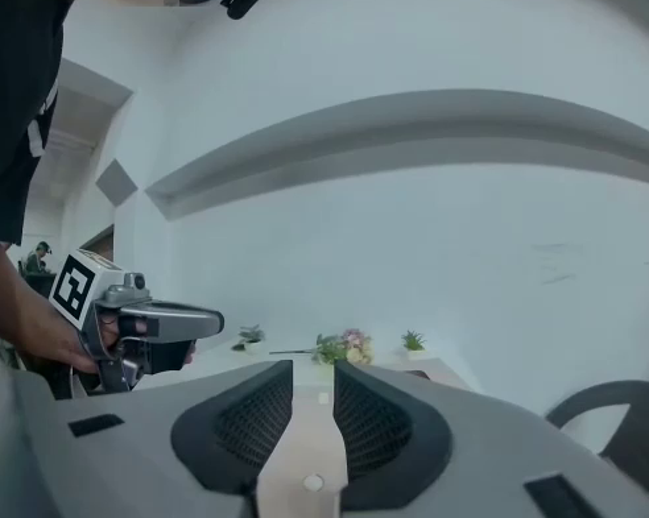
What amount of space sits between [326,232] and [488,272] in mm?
504

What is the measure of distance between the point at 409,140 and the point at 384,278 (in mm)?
450

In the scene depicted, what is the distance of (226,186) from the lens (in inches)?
31.38

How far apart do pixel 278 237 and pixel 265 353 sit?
0.40 m

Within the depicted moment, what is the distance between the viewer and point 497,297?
1.552ft

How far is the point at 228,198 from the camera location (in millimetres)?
788

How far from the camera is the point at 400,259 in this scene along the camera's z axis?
1.869 feet

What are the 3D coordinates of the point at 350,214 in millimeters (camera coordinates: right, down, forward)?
(82, -142, 623)

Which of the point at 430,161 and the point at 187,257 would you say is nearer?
the point at 430,161

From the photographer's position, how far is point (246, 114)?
58.5cm

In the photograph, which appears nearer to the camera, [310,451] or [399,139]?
[310,451]

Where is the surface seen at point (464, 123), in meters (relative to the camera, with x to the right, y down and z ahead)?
(0.458, -0.440, 0.508)

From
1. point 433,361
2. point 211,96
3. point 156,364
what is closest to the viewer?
point 156,364

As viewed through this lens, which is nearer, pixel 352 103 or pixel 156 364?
pixel 156 364

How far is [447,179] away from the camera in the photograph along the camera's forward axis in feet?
1.75

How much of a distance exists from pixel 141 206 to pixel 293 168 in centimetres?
82.6

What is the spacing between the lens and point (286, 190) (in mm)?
699

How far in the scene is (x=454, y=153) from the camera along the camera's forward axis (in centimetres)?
52.5

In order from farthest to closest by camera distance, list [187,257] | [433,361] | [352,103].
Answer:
[187,257]
[352,103]
[433,361]

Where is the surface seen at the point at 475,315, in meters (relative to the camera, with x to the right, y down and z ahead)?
(0.436, 0.160, 0.492)

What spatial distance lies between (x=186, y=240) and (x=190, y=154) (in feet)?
1.37

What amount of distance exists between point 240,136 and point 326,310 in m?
0.65

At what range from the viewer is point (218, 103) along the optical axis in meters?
0.64
